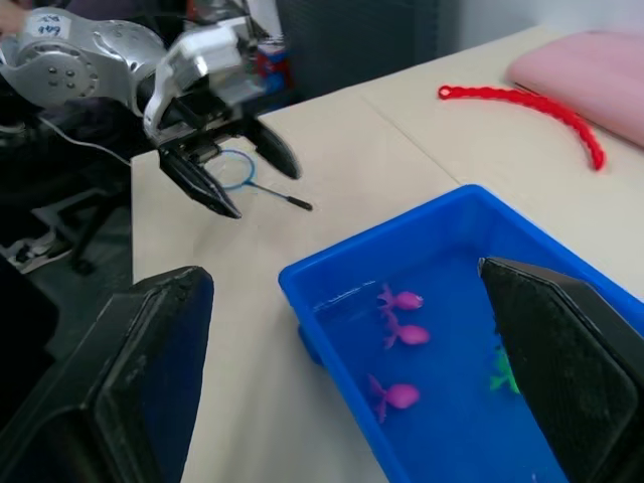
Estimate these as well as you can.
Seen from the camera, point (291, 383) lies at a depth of 31.3 centimeters.
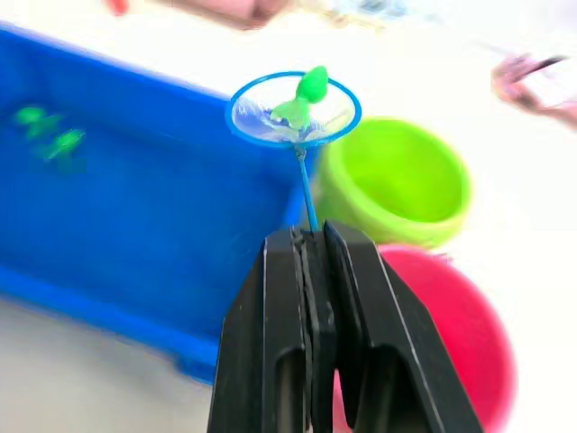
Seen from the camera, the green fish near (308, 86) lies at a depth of 19.1 centimeters.
